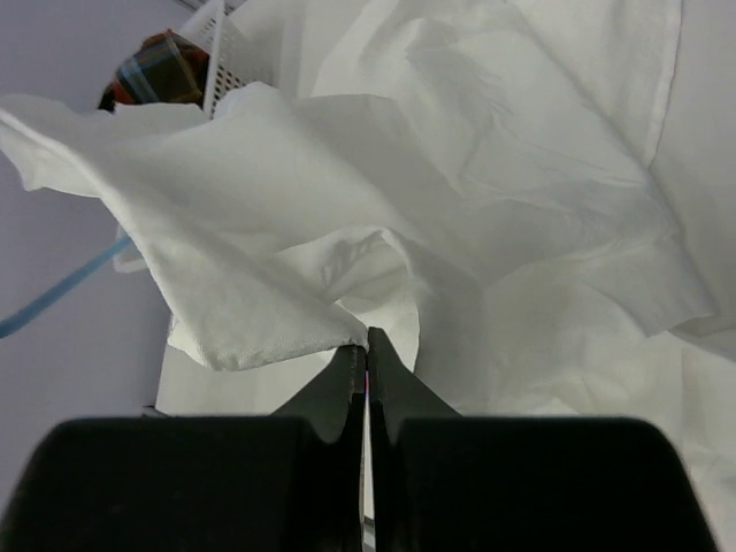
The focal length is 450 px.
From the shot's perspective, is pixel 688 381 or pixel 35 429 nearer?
pixel 688 381

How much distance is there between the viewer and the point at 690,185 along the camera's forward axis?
10.55 inches

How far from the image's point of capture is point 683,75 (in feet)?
0.92

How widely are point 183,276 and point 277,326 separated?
3.7 cm

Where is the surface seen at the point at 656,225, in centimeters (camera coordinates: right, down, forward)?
(17.3, -3.4, 27.2)

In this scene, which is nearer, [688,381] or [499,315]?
[688,381]

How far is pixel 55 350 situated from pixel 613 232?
0.76 metres

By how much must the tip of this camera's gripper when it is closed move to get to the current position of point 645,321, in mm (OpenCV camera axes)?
(161, 4, 111)

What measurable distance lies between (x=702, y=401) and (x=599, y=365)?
55 millimetres

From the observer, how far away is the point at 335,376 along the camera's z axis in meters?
0.10

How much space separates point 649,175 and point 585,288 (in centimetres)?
8.1

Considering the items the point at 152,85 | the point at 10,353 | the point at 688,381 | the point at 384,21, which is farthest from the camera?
the point at 10,353

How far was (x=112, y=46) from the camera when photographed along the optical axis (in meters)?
0.73

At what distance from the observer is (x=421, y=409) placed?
8.3 centimetres

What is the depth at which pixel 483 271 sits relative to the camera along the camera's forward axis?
1.056 feet

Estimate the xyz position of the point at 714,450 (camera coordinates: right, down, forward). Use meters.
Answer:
(0.183, 0.091, 0.239)

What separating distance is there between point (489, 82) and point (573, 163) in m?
0.11

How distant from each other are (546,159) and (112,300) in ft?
2.28

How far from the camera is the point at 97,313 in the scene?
717 mm

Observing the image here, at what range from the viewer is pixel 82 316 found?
70.1 centimetres

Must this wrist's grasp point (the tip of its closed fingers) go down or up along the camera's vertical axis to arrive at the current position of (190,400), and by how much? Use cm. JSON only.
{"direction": "down", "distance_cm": 15.7}

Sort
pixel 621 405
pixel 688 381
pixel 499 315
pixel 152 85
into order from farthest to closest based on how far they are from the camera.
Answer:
pixel 152 85, pixel 499 315, pixel 621 405, pixel 688 381

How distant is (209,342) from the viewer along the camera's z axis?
13.9 centimetres

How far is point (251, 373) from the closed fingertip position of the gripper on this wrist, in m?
0.45

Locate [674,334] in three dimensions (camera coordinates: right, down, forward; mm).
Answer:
(176, 31, 260)

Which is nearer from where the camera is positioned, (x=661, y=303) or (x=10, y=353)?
(x=661, y=303)

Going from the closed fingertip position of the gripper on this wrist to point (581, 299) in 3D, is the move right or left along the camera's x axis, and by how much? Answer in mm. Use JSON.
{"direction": "right", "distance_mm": 138}
